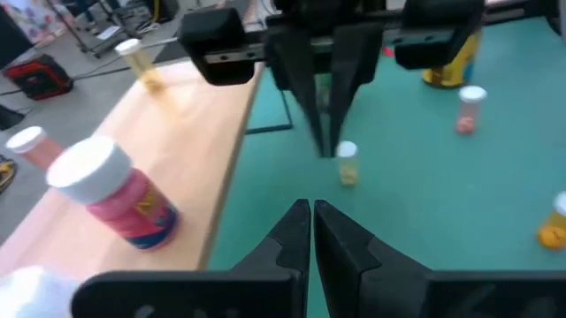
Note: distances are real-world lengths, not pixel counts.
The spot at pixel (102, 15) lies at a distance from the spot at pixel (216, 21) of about 461.7cm.
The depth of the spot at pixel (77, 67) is 346.0cm.
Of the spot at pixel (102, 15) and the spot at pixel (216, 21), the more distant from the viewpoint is the spot at pixel (102, 15).
